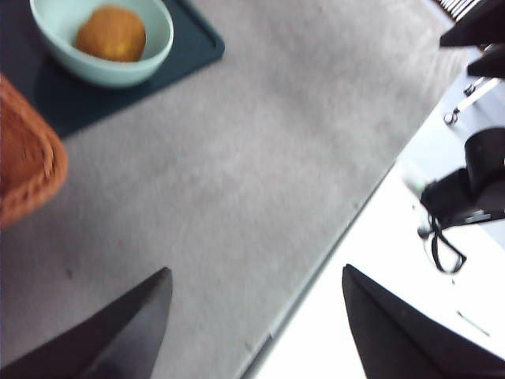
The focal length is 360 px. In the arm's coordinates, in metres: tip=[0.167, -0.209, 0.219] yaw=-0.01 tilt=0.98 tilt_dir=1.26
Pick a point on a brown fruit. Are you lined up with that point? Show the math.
Brown fruit: at (113, 35)
Where the gripper would land if lowered vertically: (158, 354)
Offset right in the image ~ -0.089 m
Offset up in the image ~ 0.256 m
Image right, in the arm's axes = (cos(yaw), sin(yaw)) = (cos(-0.01), sin(-0.01)) = (1.000, -0.010)
Image up, in the arm's axes = (-sin(yaw), cos(yaw)) = (0.010, 1.000)
Move = offset right * image right + offset up * image up = -0.089 * (1.000, -0.010) + 0.256 * (0.010, 1.000) = (-0.086, 0.257) m
Target = tip + move = (0.167, -0.209) + (-0.086, 0.257) = (0.081, 0.048) m
Distance to move = sqrt((-0.086)**2 + 0.257**2) = 0.271 m
Lined up (within 0.02 m)? 0.271 >= 0.02, so no
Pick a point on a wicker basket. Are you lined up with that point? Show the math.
Wicker basket: at (34, 163)
Where the gripper would land if lowered vertically: (158, 354)
Offset right in the image ~ -0.111 m
Offset up in the image ~ 0.109 m
Image right, in the arm's axes = (cos(yaw), sin(yaw)) = (cos(-0.01), sin(-0.01)) = (1.000, -0.010)
Image up, in the arm's axes = (-sin(yaw), cos(yaw)) = (0.010, 1.000)
Move = offset right * image right + offset up * image up = -0.111 * (1.000, -0.010) + 0.109 * (0.010, 1.000) = (-0.110, 0.110) m
Target = tip + move = (0.167, -0.209) + (-0.110, 0.110) = (0.057, -0.099) m
Distance to move = sqrt((-0.110)**2 + 0.110**2) = 0.156 m
Lined up (within 0.02 m)? 0.156 >= 0.02, so no
